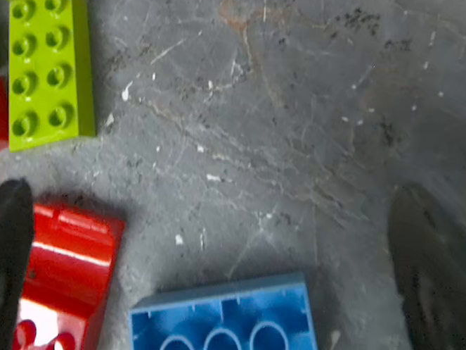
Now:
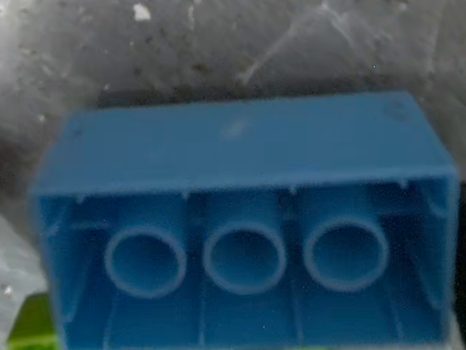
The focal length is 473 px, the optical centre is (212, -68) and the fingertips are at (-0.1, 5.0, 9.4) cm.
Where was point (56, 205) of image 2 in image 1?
[139, 321]
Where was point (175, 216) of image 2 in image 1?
[191, 328]
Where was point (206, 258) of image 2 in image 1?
out of view
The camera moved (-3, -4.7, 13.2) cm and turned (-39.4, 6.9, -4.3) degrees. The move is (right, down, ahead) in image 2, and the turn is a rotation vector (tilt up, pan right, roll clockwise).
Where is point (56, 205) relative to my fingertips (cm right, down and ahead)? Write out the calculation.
In image 1: (139, 321)
Lens distortion: small, but non-square pixels can throw off triangulation
Depth: about 7.6 cm
Right of the camera: about -2.5 cm
Down from the camera: about 4.1 cm
From the fingertips = (right, down, depth) - fingertips = (-2.5, 4.1, 7.6) - (-0.1, 5.0, 9.4) = (-2.4, -0.9, -1.8) cm
Would closing now pinch that exact spot? maybe
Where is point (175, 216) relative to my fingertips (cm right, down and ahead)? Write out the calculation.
In image 1: (191, 328)
Lens distortion: small
Without the rotation = (191, 328) rotated by (39.4, -6.9, 4.3) degrees = (131, -65)
Shift in y = -65 - 216 = -281 px
Pixels from centre = -65 - (-68) = 3 px
Depth = (focal length * move down - pixels from centre * move ahead) / shift = (473 * (-4.7) - 3 * 13.2) / (-281) = (-2223.1 - 39.6) / (-281) = -2262.7 / (-281) = 8.1 cm
Right of the camera: about -0.6 cm
Down from the camera: about 4.5 cm
From the fingertips = (right, down, depth) - fingertips = (-0.6, 4.5, 8.1) - (-0.1, 5.0, 9.4) = (-0.5, -0.5, -1.3) cm
Would closing now pinch that exact spot? maybe
